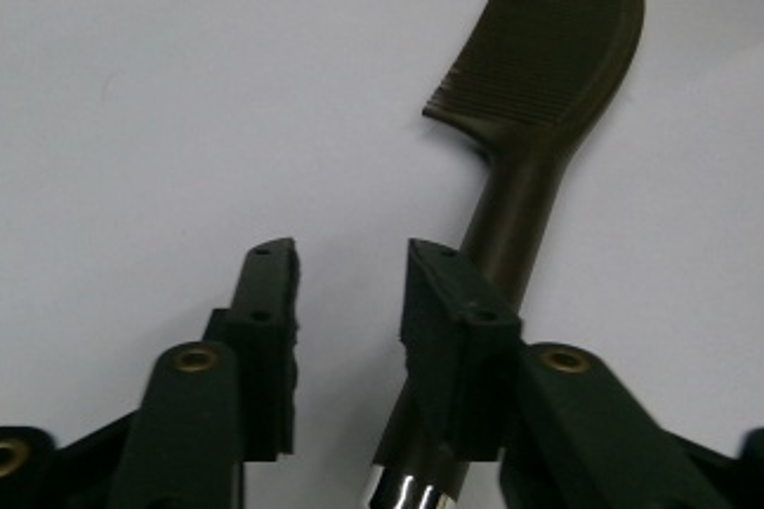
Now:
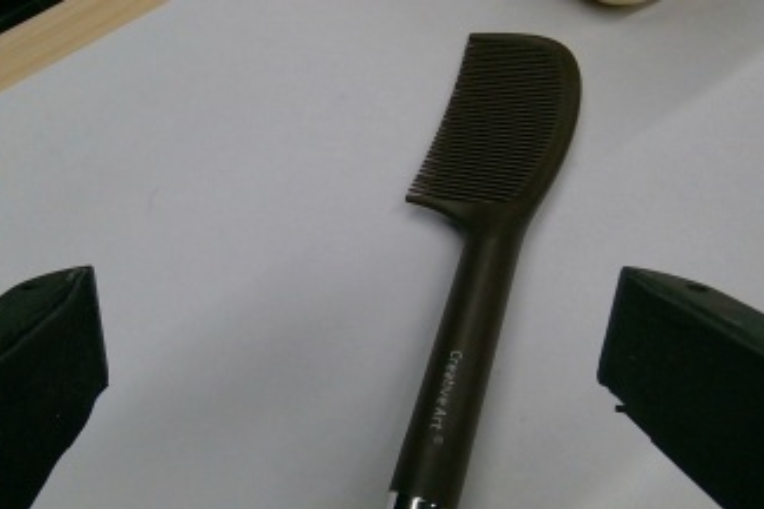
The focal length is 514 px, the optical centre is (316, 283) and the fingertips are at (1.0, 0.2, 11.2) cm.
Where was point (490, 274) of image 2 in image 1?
[523, 206]
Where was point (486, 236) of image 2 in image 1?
[521, 162]
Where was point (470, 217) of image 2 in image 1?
[500, 141]
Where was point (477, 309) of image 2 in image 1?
[505, 247]
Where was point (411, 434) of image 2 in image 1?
[406, 394]
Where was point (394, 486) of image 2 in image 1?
[380, 459]
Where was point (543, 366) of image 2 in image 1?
[575, 324]
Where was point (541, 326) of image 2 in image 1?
[576, 277]
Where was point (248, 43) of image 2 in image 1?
out of view
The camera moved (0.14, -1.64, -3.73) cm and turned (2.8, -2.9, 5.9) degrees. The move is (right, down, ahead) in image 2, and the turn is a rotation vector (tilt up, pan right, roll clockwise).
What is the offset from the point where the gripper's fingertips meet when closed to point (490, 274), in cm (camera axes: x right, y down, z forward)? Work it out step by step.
In image 1: (523, 206)
Lens distortion: small
Without the rotation = (523, 206) rotated by (-2.8, 2.9, -5.9) degrees = (544, 208)
Disparity in y = 208 − 274 = -66 px
Pixels from centre = 208 − 283 = -75 px
Depth = (focal length × move down − pixels from centre × move ahead) ÷ disparity = (514 × (-1.64) − (-75) × (-3.73)) ÷ (-66) = (-842.96 − 279.75) ÷ (-66) = -1122.71 ÷ (-66) = 17.0 cm
Right of the camera = (x − centre x) × depth ÷ focal length = (490 − 316) × 17.0 ÷ 514 = 5.8 cm
Down from the camera = (y − centre y) × depth ÷ focal length = (274 − 283) × 17.0 ÷ 514 = -0.3 cm
From the fingertips = (right, down, depth) − fingertips = (5.8, -0.3, 17.0) − (1.0, 0.2, 11.2) = (4.8, -0.5, 5.8) cm
Between the fingers? no
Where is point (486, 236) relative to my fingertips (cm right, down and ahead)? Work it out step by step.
In image 1: (521, 162)
Lens distortion: small
Without the rotation = (521, 162) rotated by (-2.8, 2.9, -5.9) degrees = (537, 164)
Disparity in y = 164 − 236 = -72 px
Pixels from centre = 164 − 283 = -119 px
Depth = (focal length × move down − pixels from centre × move ahead) ÷ disparity = (514 × (-1.64) − (-119) × (-3.73)) ÷ (-72) = (-842.96 − 443.87) ÷ (-72) = -1286.83 ÷ (-72) = 17.9 cm
Right of the camera = (x − centre x) × depth ÷ focal length = (486 − 316) × 17.9 ÷ 514 = 5.9 cm
Down from the camera = (y − centre y) × depth ÷ focal length = (236 − 283) × 17.9 ÷ 514 = -1.6 cm
From the fingertips = (right, down, depth) − fingertips = (5.9, -1.6, 17.9) − (1.0, 0.2, 11.2) = (4.9, -1.8, 6.7) cm
Between the fingers? no
